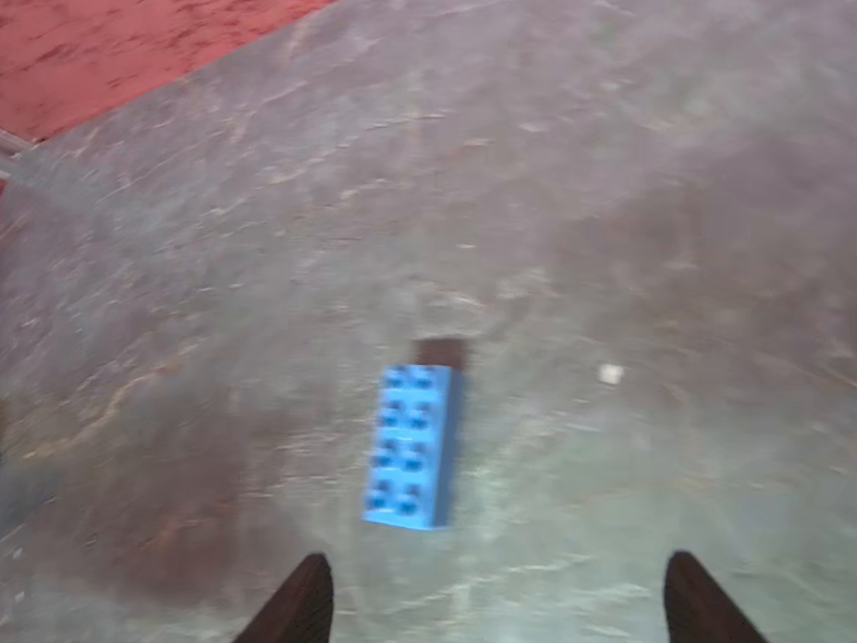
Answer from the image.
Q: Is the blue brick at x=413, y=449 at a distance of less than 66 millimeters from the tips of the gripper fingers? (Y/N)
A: N
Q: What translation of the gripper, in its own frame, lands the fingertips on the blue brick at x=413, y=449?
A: left 38 millimeters, down 66 millimeters, forward 107 millimeters
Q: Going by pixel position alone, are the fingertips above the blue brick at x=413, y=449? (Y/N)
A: N
